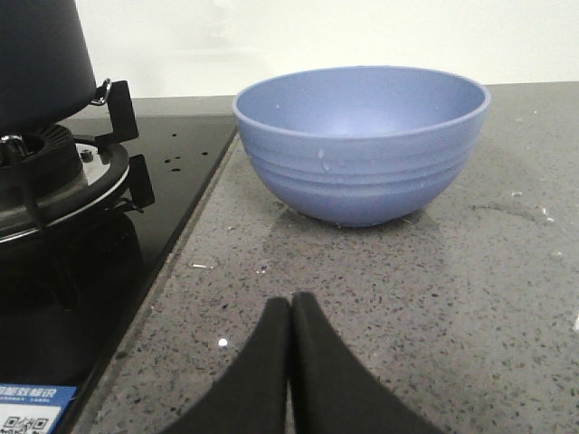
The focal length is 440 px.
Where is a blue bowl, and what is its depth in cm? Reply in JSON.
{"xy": [362, 146], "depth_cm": 20.2}
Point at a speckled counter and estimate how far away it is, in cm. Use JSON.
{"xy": [452, 299], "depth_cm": 21.2}
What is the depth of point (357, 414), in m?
0.064
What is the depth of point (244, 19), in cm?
52.3
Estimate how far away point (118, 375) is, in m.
0.183
